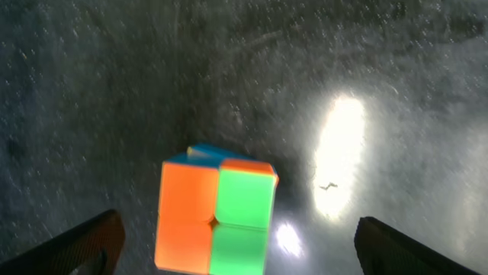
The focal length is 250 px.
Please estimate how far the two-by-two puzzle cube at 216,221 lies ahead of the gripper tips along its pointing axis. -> The axial distance from the jaws to the two-by-two puzzle cube at 216,221 is 0.8 cm.
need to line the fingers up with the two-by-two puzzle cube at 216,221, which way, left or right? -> To reach the two-by-two puzzle cube at 216,221, the hand has to go left.
